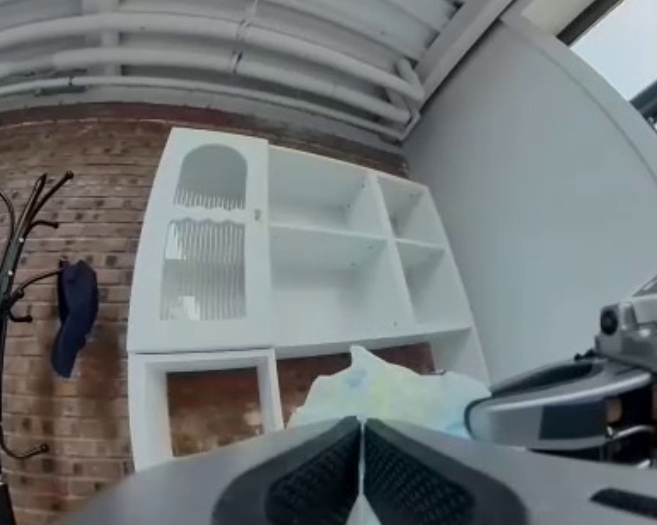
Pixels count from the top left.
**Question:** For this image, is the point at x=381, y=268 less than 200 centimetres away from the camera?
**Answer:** yes

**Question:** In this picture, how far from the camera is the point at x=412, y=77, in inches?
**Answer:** about 54.1 inches

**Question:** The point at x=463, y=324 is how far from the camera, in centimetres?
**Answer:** about 80.8 centimetres

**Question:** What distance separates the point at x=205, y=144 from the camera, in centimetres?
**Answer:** about 72.8 centimetres

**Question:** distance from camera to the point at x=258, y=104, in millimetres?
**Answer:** about 1335 millimetres

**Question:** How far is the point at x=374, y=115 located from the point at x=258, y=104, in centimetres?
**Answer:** about 66.9 centimetres

